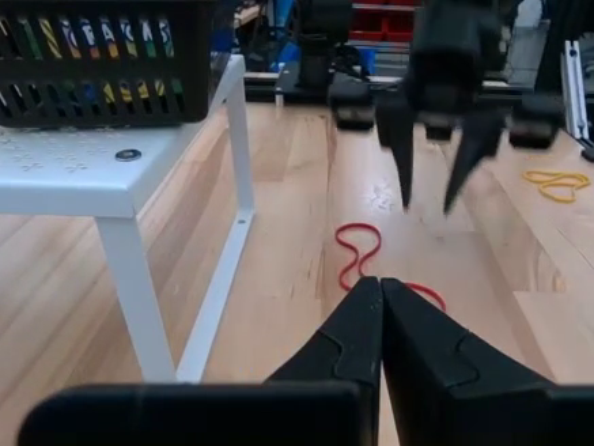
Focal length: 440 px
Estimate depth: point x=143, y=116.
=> 19.4 centimeters
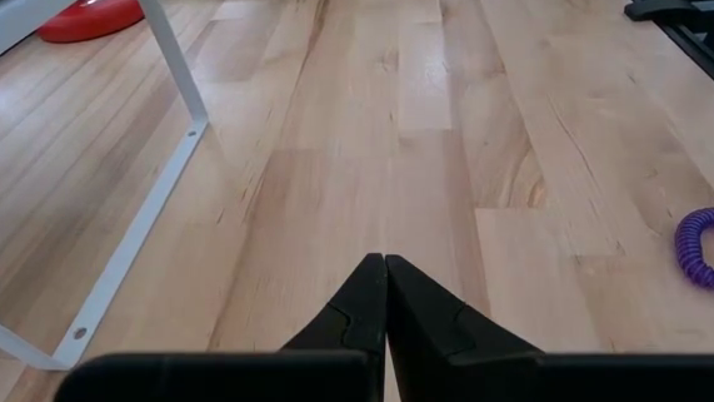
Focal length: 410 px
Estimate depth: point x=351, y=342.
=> 6.1 centimeters
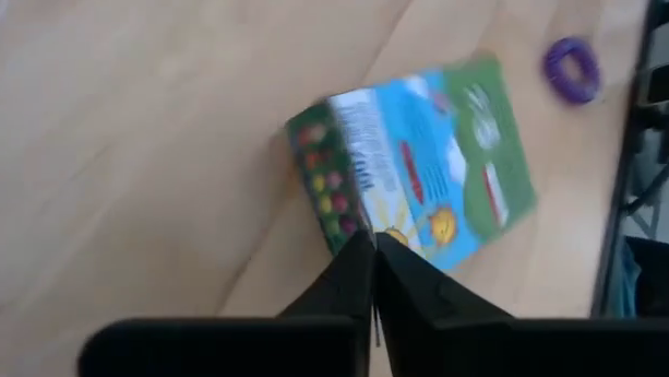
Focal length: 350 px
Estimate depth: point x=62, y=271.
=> 9.7 centimeters
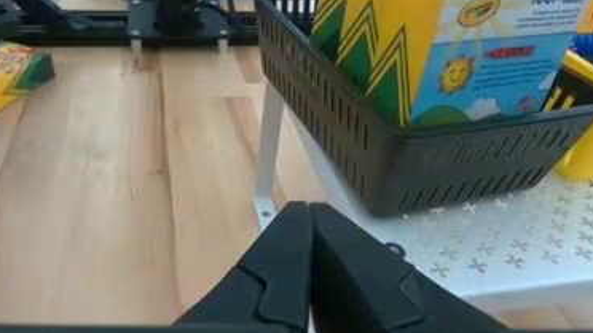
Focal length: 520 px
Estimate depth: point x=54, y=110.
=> 49.5 centimeters
